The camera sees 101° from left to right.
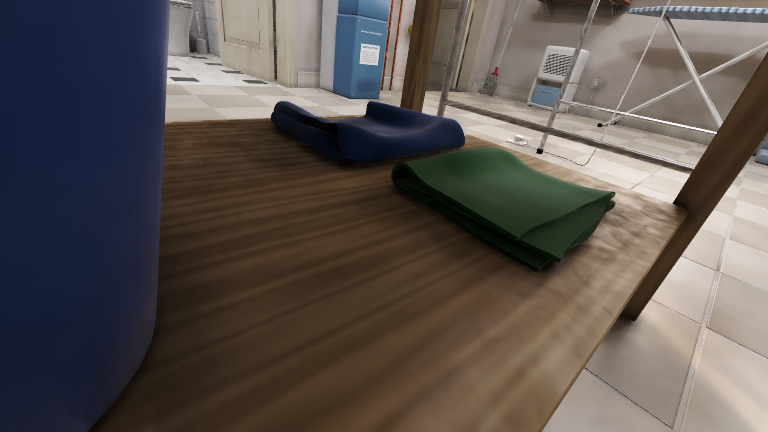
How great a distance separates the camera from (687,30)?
2525 millimetres

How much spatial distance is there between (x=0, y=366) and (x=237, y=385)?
91 millimetres

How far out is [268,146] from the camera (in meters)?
0.480

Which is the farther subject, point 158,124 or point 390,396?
point 390,396

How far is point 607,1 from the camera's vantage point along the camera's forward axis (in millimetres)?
2728

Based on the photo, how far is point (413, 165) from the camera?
1.269 feet

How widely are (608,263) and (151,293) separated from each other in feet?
1.205

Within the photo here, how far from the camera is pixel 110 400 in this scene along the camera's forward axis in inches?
5.47

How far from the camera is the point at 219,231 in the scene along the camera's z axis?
0.896 feet

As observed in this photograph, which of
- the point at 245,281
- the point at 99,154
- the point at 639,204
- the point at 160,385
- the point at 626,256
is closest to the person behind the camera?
the point at 99,154

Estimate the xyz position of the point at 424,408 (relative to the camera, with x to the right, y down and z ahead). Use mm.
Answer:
(21, 98, 163)

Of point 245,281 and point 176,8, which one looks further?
point 176,8

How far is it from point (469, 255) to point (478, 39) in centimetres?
381.6

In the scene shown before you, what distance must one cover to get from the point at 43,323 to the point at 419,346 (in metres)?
0.166

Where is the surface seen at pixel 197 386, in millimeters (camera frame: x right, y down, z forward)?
(-92, 84, 157)

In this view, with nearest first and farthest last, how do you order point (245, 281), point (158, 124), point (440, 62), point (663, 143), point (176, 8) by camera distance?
point (158, 124) → point (245, 281) → point (663, 143) → point (176, 8) → point (440, 62)

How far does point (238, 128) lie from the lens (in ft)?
1.769

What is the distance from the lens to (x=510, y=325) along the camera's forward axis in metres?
0.222

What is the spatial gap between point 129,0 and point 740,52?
12.134 feet

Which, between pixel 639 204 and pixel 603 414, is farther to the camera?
pixel 639 204

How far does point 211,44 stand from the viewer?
139.59 inches

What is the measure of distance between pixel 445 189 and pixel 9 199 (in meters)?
0.331

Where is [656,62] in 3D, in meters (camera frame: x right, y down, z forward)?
(2.298, -1.294, 2.700)
